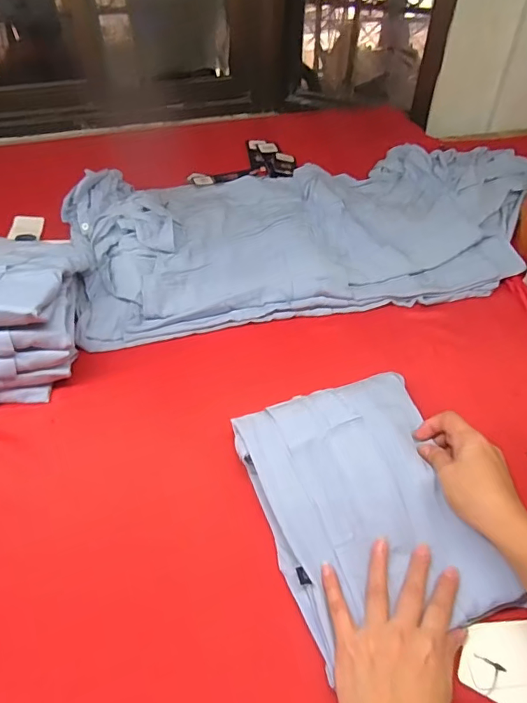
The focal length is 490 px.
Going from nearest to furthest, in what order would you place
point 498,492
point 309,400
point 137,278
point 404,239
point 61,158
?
1. point 498,492
2. point 309,400
3. point 137,278
4. point 404,239
5. point 61,158

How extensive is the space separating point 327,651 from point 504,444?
1.035 ft

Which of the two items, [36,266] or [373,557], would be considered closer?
[373,557]

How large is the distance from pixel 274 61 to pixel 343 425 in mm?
1121

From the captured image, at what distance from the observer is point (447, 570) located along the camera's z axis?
17.31 inches

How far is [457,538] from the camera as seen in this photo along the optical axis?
0.45 meters

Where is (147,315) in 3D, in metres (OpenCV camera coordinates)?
(-0.153, -0.048, 0.635)

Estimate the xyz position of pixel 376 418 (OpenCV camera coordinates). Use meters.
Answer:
(0.115, 0.068, 0.499)

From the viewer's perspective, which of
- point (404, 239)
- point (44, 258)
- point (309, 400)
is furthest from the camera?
point (404, 239)

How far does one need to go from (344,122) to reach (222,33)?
45.3 centimetres

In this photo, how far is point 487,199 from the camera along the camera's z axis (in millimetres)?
787

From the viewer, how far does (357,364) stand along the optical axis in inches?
25.22

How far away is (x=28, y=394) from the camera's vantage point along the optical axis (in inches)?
22.11

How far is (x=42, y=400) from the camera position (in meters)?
0.57

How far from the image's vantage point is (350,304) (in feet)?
2.18

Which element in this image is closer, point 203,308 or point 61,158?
point 203,308

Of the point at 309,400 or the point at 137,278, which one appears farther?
the point at 137,278

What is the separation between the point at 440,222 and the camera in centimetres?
76.3

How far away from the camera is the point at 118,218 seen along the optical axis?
26.95 inches

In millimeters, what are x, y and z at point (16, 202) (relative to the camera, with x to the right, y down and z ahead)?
(-494, -299, 951)

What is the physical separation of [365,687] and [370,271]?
0.49 m

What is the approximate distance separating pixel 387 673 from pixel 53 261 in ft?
1.74

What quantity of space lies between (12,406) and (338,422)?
0.38 meters
